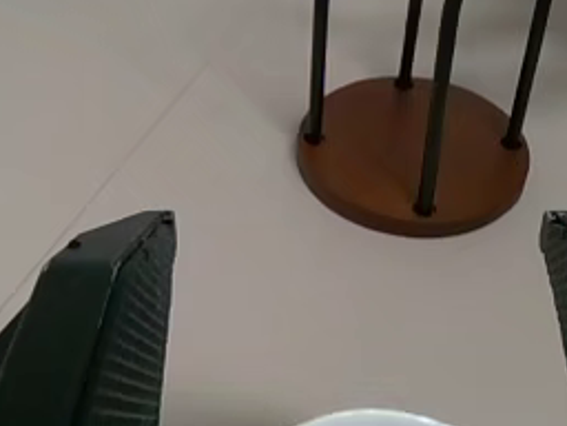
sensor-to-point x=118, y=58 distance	46 cm
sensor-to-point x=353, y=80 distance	44 cm
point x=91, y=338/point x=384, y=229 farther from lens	point x=384, y=229
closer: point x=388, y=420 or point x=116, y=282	point x=116, y=282
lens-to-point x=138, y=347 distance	8 cm
